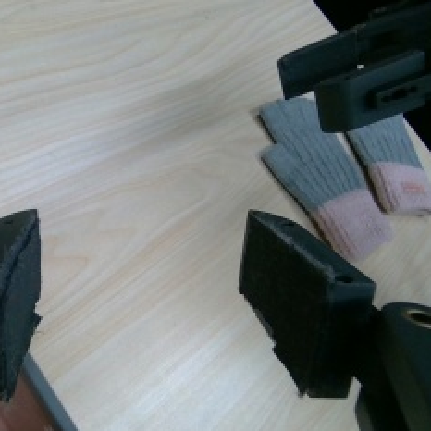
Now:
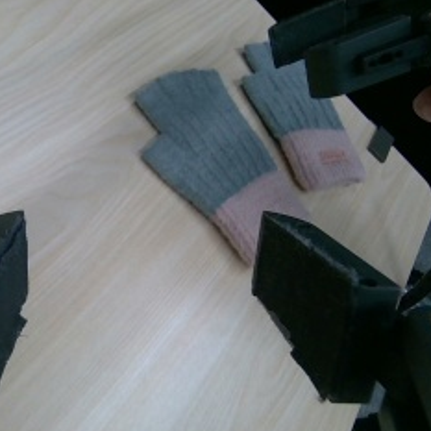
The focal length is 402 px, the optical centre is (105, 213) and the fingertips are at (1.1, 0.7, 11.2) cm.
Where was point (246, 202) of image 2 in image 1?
[341, 207]
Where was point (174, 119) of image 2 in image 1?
[288, 133]
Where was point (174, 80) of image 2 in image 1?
[290, 104]
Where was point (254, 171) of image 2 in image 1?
[347, 185]
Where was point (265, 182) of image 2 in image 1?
[356, 195]
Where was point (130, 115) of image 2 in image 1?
[254, 124]
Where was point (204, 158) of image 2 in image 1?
[310, 167]
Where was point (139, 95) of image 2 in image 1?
[263, 110]
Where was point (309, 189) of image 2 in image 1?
[390, 210]
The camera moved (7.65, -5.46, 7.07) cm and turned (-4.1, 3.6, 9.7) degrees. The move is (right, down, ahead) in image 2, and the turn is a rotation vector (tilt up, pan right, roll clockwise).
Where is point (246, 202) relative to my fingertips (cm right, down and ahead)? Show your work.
Match in image 1: (341, 207)
Lens distortion: small
Without the rotation = (341, 207) rotated by (4.1, -3.6, -9.7) degrees = (303, 142)
Shift in y = 142 − 202 = -60 px
Pixels from centre = 142 − 213 = -71 px
Depth = (focal length × move down − pixels from centre × move ahead) / shift = (402 × (-5.46) − (-71) × 7.07) / (-60) = (-2194.92 − (-501.97)) / (-60) = -1692.95 / (-60) = 28.2 cm
Right of the camera = (x − centre x) × depth / focal length = (246 − 105) × 28.2 / 402 = 9.9 cm
Down from the camera = (y − centre y) × depth / focal length = (202 − 213) × 28.2 / 402 = -0.8 cm
From the fingertips = (right, down, depth) − fingertips = (9.9, -0.8, 28.2) − (1.1, 0.7, 11.2) = (8.8, -1.5, 17.0) cm
If I closed now, would that point be between the fingertips? no
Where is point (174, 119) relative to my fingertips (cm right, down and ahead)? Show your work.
Match in image 1: (288, 133)
Lens distortion: small
Without the rotation = (288, 133) rotated by (4.1, -3.6, -9.7) degrees = (243, 78)
Shift in x = 243 − 174 = 69 px
Pixels from centre = 243 − 105 = 138 px
Depth = (focal length × move right − pixels from centre × move ahead) / shift = (402 × 7.65 − 138 × 7.07) / 69 = (3075.3 − 975.66) / 69 = 2099.64 / 69 = 30.4 cm
Right of the camera = (x − centre x) × depth / focal length = (174 − 105) × 30.4 / 402 = 5.2 cm
Down from the camera = (y − centre y) × depth / focal length = (119 − 213) × 30.4 / 402 = -7.1 cm
From the fingertips = (right, down, depth) − fingertips = (5.2, -7.1, 30.4) − (1.1, 0.7, 11.2) = (4.1, -7.8, 19.2) cm
If I closed now, would that point be between the fingertips? no
